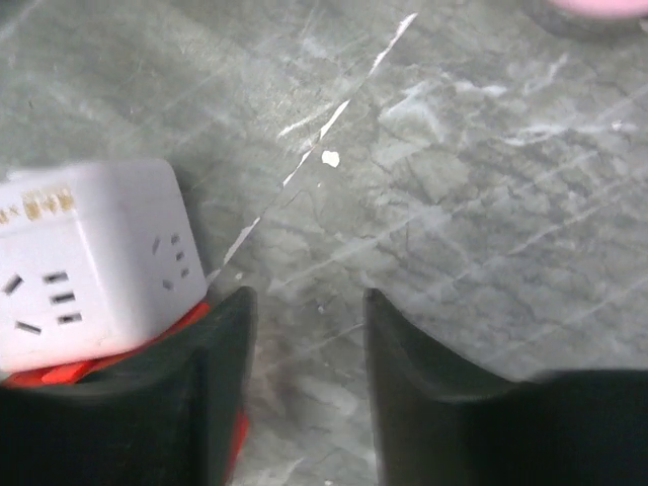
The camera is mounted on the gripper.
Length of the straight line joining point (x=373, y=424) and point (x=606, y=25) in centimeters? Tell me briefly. Point (x=373, y=424) and point (x=606, y=25) are 17.6 centimetres apart.
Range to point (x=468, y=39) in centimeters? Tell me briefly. The photo places point (x=468, y=39) at a depth of 16.2 centimetres.
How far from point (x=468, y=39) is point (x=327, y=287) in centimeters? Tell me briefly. As the crow flies, point (x=327, y=287) to point (x=468, y=39) is 10.8 centimetres.
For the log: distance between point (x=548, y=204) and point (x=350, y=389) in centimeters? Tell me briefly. Straight-line distance, point (x=548, y=204) to point (x=350, y=389): 10.6 centimetres.
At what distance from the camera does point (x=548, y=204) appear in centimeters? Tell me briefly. The camera depth at point (x=548, y=204) is 16.5 centimetres.
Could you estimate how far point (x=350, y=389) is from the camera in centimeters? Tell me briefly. The distance from the camera to point (x=350, y=389) is 18.1 centimetres.
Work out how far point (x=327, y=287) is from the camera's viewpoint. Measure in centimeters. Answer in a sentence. Seen from the camera, point (x=327, y=287) lies at a depth of 17.8 centimetres.
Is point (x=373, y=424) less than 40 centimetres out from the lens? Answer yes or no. Yes
